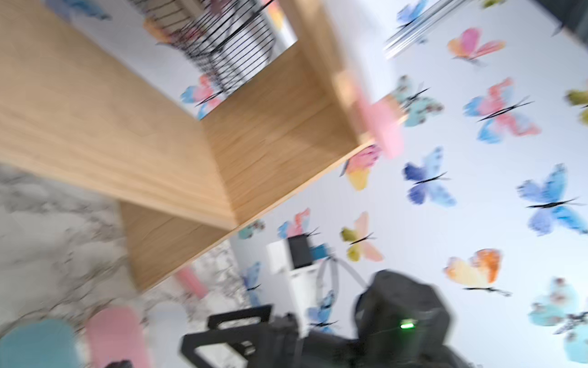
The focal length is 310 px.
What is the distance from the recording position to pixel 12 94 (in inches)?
8.59

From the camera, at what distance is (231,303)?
2.373 ft

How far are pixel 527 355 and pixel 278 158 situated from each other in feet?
2.045

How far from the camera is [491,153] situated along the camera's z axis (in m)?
0.738

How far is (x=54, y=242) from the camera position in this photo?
16.07 inches

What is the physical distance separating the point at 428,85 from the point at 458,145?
17.2 cm

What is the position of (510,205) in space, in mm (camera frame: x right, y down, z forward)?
(472, 47, 697)

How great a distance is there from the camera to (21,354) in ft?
0.998

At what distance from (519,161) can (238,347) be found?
2.422 ft

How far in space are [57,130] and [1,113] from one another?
38mm

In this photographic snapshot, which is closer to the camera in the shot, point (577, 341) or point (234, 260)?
point (577, 341)

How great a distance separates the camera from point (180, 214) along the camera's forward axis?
350 millimetres

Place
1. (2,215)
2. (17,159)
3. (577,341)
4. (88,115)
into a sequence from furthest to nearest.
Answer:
1. (577,341)
2. (2,215)
3. (88,115)
4. (17,159)

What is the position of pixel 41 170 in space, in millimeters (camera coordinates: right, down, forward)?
(-182, -9, 211)

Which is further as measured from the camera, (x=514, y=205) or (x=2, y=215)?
(x=514, y=205)

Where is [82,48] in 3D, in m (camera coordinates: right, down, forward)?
(-0.230, -0.137, 0.329)

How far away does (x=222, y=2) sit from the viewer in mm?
447

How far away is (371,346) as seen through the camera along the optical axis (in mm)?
240

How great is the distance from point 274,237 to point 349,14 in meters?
0.700

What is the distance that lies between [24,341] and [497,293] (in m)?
0.810

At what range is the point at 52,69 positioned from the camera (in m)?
0.269

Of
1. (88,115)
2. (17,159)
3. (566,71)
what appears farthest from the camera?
(566,71)

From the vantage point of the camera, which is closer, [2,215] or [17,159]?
[17,159]
